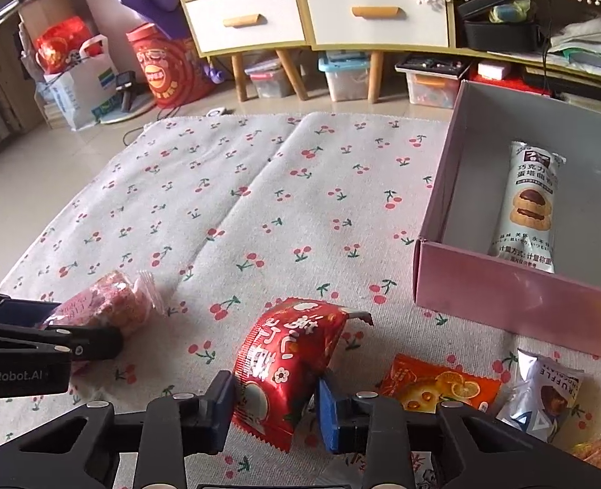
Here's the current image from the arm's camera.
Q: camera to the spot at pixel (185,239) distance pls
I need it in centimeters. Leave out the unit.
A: 26.2
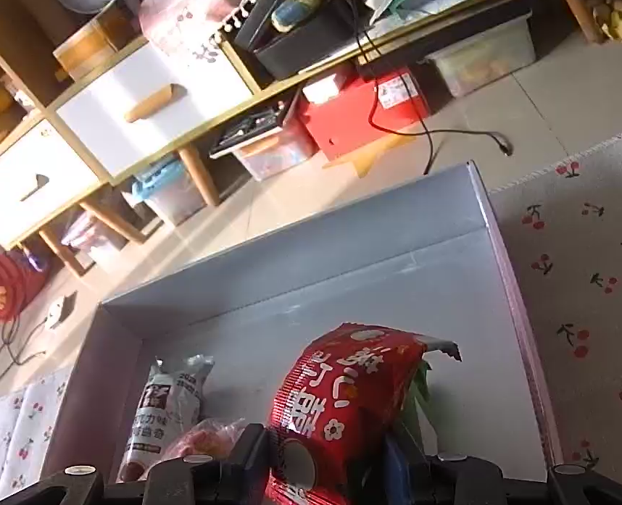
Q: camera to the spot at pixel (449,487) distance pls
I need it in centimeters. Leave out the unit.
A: 8.8
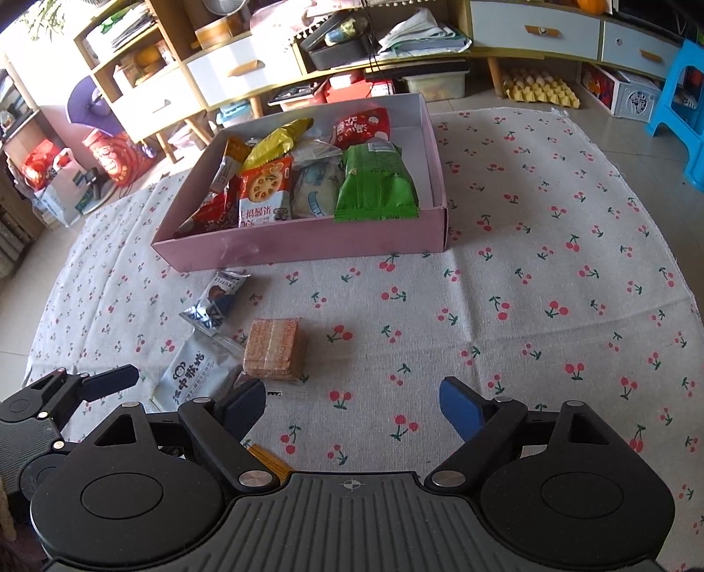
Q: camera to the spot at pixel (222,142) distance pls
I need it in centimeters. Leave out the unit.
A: 34.6
